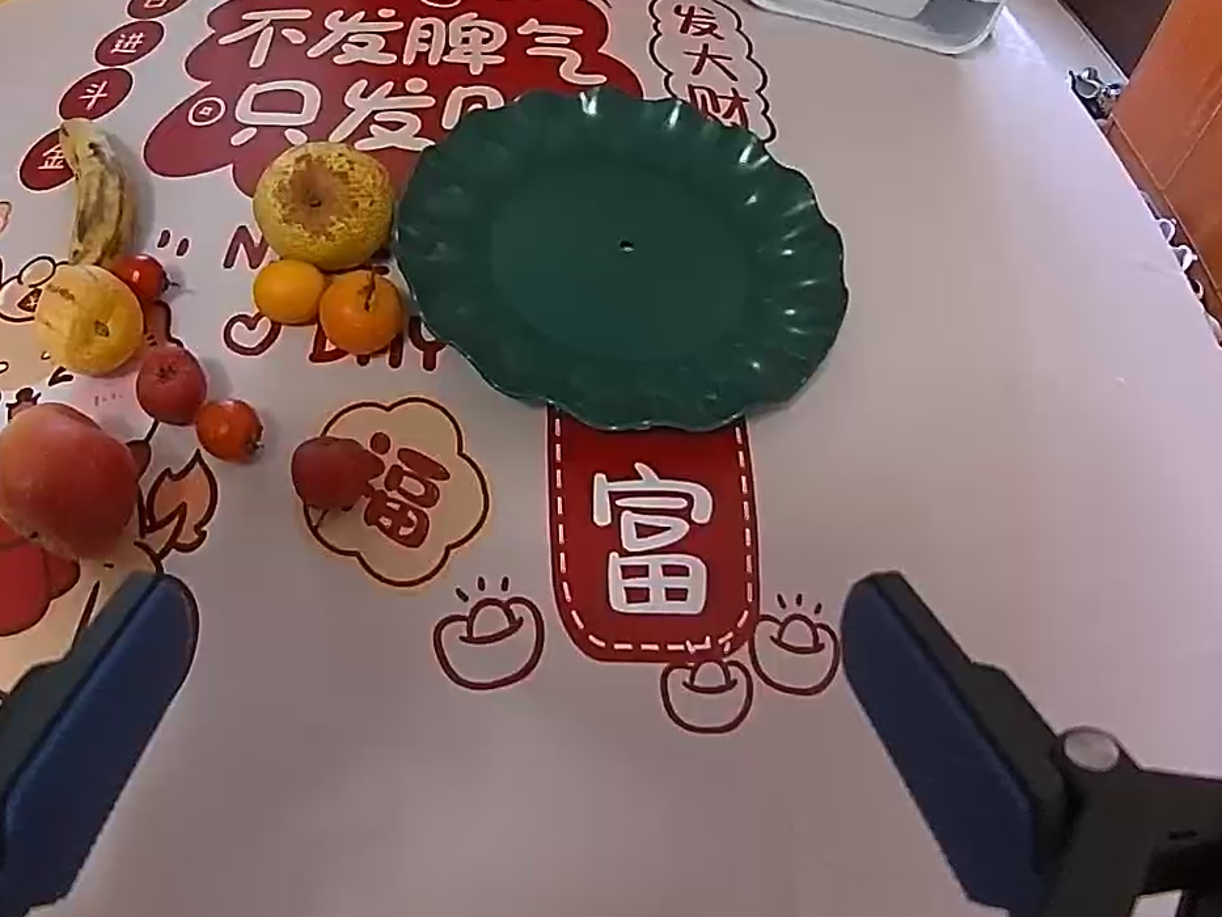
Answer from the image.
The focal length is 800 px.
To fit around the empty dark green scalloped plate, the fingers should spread 23.6 centimetres.
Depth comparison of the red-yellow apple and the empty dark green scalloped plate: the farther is the empty dark green scalloped plate.
